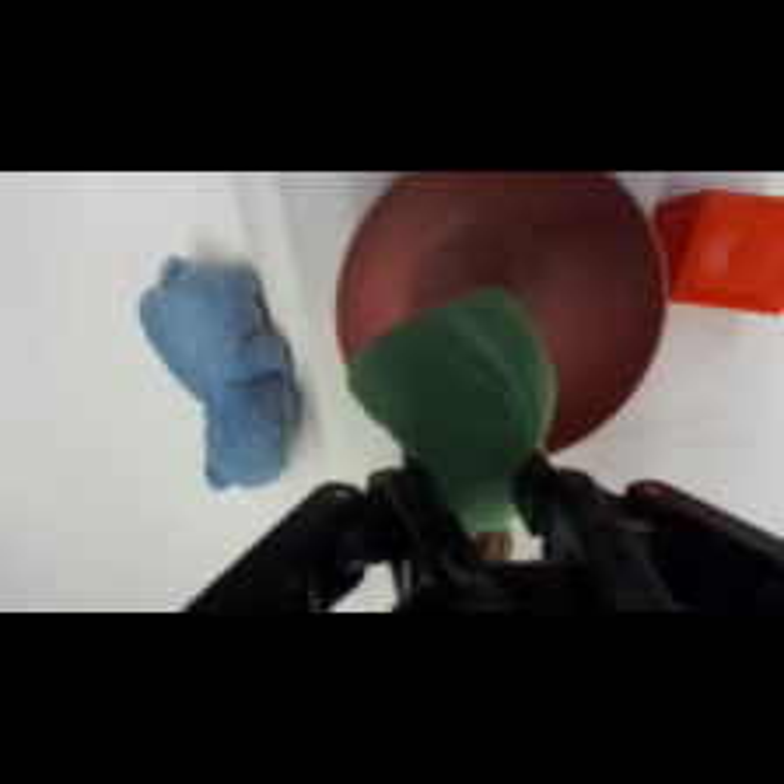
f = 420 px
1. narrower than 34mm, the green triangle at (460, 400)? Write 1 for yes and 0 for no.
0
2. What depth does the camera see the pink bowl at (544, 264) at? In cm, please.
27.1
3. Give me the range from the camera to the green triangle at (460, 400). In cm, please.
14.1
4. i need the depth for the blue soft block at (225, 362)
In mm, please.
273
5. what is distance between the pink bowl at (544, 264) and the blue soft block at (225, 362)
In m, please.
0.214
